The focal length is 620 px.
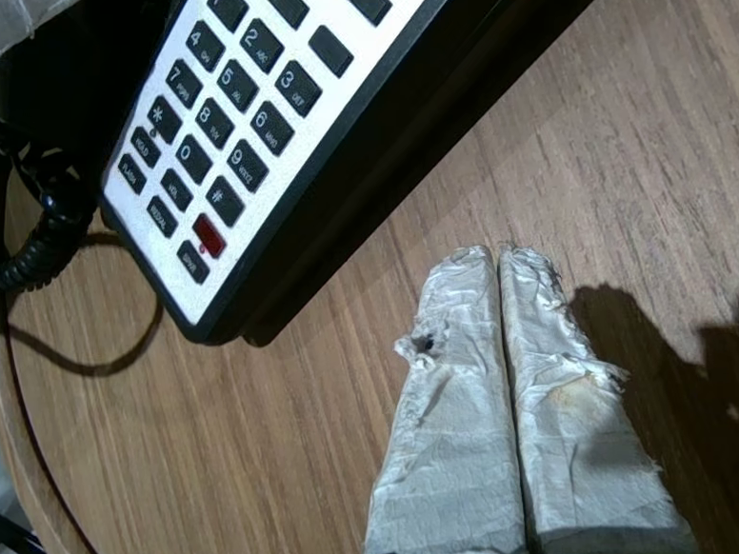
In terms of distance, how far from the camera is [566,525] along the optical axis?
67 mm

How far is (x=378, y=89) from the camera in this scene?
16.8cm

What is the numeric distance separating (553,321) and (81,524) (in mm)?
281

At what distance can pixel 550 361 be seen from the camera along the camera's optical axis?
8.7 cm

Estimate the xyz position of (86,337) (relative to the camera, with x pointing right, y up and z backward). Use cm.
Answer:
(-13.0, -2.9, -29.8)

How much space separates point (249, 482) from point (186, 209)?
0.359 feet

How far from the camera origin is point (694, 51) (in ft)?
0.555

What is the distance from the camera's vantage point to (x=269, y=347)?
0.798ft

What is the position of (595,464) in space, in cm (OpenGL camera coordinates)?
(2.8, -2.3, -7.3)

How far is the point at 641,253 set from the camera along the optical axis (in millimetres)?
174

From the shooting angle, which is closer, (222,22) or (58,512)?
(222,22)

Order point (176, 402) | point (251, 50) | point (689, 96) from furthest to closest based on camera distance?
point (176, 402) → point (251, 50) → point (689, 96)

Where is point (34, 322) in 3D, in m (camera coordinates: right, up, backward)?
(-0.163, -0.023, -0.318)

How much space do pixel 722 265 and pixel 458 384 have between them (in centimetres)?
11.8

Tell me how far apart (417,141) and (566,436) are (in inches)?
5.40

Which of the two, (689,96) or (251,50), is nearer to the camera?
(689,96)

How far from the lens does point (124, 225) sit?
24.1 cm

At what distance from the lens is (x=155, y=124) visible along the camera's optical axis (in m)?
0.222

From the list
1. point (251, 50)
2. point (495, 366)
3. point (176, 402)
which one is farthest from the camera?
point (176, 402)

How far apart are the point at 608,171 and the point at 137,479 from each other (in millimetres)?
234

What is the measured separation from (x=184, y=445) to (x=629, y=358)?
18.5 cm

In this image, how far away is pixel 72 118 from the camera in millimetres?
234

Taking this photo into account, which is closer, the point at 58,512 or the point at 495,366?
the point at 495,366
